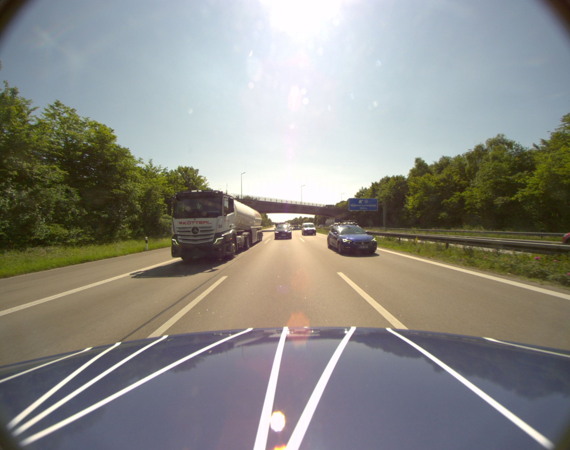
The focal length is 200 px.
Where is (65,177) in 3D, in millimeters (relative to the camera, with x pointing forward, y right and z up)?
(14628, -16138, 3614)

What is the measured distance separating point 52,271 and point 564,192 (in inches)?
1653

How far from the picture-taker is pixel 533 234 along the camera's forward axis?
67.3 ft

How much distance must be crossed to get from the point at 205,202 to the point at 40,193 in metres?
9.73

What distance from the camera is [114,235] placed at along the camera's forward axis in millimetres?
16052

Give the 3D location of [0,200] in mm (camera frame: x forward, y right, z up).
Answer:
(10074, -14384, 1346)

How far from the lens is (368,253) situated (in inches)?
421

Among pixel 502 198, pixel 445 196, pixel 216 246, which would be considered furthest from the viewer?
pixel 445 196

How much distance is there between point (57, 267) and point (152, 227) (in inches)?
500

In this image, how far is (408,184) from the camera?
5611 centimetres

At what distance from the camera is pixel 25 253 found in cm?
1041

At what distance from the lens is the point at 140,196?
67.6 ft

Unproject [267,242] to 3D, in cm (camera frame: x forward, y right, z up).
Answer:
(1908, -176, -149)

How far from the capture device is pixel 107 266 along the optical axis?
9.44 meters

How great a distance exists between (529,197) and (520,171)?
10375 mm

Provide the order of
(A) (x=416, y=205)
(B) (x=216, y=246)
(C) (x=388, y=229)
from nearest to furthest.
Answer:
(B) (x=216, y=246) < (A) (x=416, y=205) < (C) (x=388, y=229)

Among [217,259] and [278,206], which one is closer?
[217,259]

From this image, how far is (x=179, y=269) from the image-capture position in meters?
8.15

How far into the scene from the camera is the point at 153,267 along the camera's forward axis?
8768 mm

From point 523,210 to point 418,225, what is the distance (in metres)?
19.8

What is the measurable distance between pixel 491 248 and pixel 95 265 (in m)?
17.0

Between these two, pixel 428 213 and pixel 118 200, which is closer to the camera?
pixel 118 200

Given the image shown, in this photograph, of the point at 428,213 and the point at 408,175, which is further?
the point at 408,175
